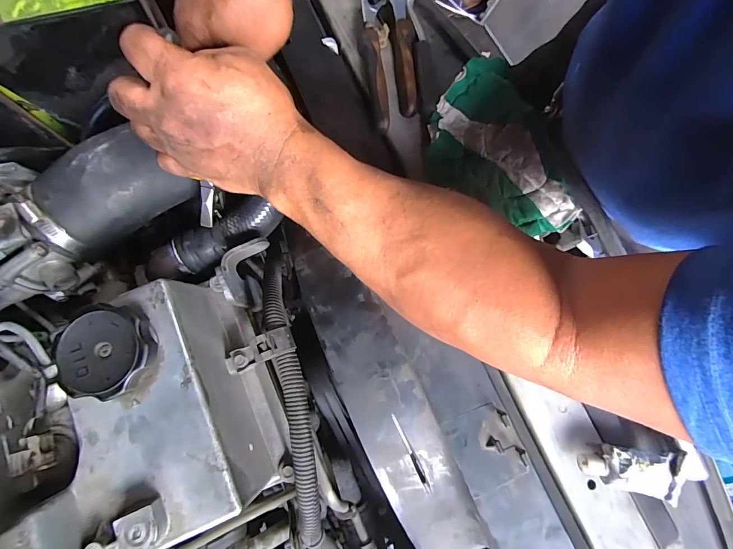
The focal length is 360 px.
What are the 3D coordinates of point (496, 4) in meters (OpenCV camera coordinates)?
(0.593, -1.237, 1.651)

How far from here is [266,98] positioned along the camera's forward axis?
23.4 cm

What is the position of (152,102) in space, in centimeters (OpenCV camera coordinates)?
(-13.3, -10.7, 22.5)

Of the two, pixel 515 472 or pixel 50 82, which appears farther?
pixel 50 82

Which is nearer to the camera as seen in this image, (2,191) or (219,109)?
(219,109)

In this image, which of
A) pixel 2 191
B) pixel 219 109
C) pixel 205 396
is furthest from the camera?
pixel 2 191

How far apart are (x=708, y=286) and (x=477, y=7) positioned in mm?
2095

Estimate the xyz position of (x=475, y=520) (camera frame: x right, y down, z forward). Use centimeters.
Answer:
(9.5, 21.6, 31.6)

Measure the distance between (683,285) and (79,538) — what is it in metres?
0.383

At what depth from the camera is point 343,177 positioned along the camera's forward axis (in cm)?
23.0

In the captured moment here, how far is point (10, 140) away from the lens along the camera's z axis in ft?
1.347

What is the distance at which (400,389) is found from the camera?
301 millimetres

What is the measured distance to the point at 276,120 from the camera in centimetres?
23.7

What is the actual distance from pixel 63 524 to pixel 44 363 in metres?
0.122

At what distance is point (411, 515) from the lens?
1.036 feet

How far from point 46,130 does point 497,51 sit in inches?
74.24

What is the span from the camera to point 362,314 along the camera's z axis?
320mm

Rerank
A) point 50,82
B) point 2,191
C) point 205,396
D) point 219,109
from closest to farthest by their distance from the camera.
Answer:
point 219,109 < point 205,396 < point 2,191 < point 50,82

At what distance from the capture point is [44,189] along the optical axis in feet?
0.983

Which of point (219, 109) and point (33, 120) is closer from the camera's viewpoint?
point (219, 109)

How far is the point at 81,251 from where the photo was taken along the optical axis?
328 mm

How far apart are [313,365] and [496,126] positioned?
391 mm

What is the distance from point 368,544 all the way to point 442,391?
22.8 cm
